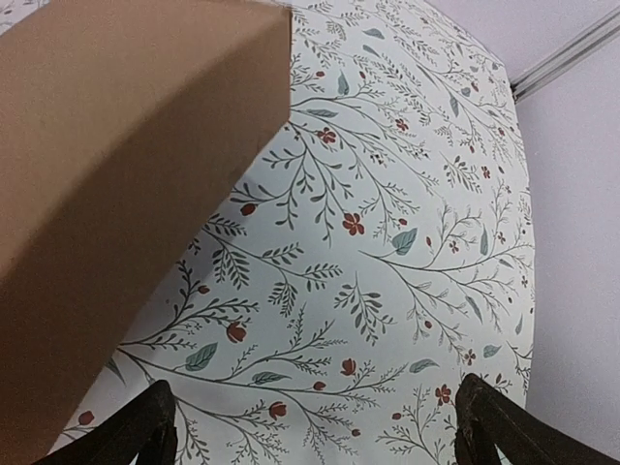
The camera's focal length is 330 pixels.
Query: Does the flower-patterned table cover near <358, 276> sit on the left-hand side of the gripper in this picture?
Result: no
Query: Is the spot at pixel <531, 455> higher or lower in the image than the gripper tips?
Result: The spot at pixel <531, 455> is lower in the image.
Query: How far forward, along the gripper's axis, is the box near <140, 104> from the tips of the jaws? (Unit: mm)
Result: 24 mm more.
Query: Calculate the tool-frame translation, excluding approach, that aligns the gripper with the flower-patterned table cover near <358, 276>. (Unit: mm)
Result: The gripper should go 34 mm right and 42 mm down.
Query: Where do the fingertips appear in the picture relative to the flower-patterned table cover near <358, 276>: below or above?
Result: The fingertips appear below the flower-patterned table cover near <358, 276> in the picture.
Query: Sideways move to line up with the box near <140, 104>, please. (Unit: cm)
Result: About 4.8 cm left, I think.
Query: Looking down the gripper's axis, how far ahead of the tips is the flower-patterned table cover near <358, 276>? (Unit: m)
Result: 0.138 m from the fingertips.
